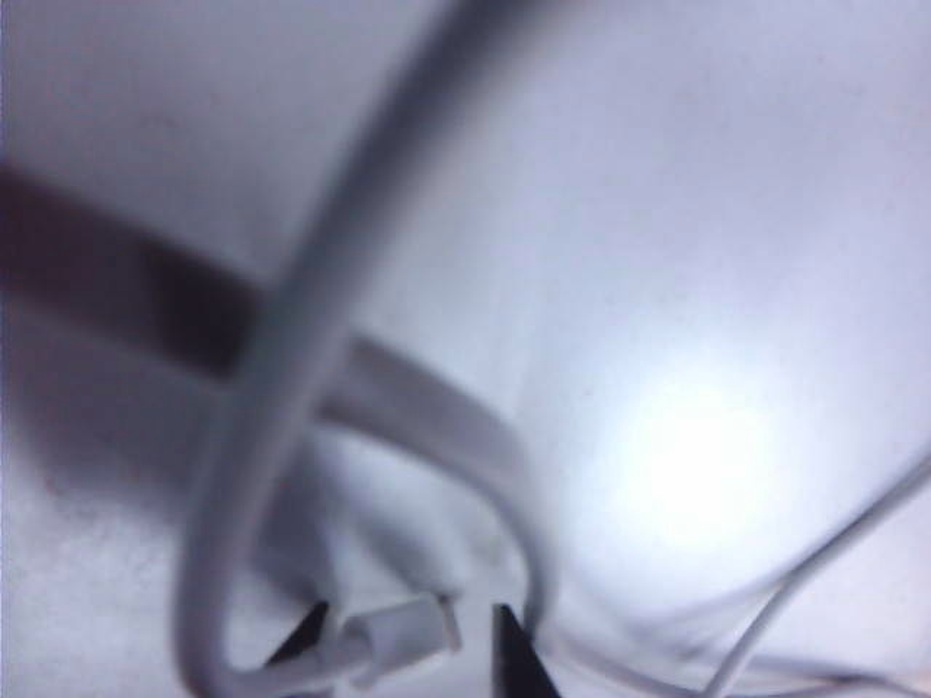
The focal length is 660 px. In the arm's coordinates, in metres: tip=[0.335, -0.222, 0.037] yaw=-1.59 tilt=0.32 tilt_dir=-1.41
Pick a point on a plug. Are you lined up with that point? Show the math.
Plug: at (400, 634)
Spot straight below the gripper: (399, 564)
Offset right in the image ≈ -0.001 m
Offset up in the image ≈ -0.010 m
Image right, in the arm's axes = (cos(yaw), sin(yaw)) = (cos(-1.59), sin(-1.59)) = (-0.019, -1.000)
Image up, in the arm's axes = (-sin(yaw), cos(yaw)) = (1.000, -0.019)
Move = offset right × image right + offset up × image up = -0.001 × (-0.019, -1.000) + (-0.010) × (1.000, -0.019) = (-0.010, 0.001) m
Target = tip + move = (0.335, -0.222) + (-0.010, 0.001) = (0.325, -0.221) m
Distance to move = √((-0.010)² + 0.001²) = 0.010 m
Lined up (within 0.02 m)? 0.010 < 0.02, so yes
